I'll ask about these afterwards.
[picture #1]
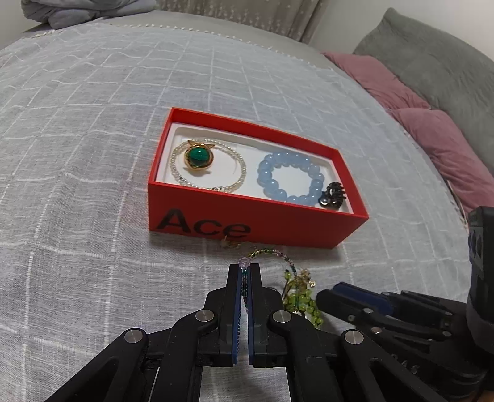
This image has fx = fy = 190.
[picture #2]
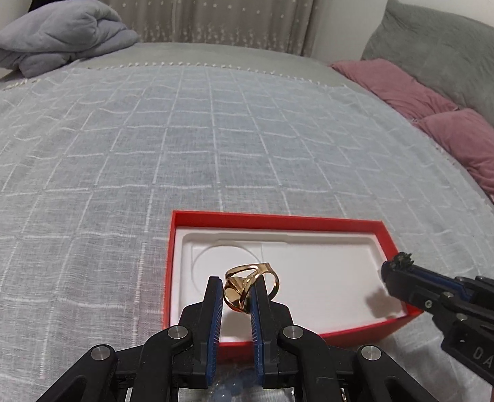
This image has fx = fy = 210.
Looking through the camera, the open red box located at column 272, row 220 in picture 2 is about 18.4 cm away.
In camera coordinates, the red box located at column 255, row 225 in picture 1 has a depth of 16.6 cm.
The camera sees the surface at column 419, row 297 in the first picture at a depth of 12.3 cm.
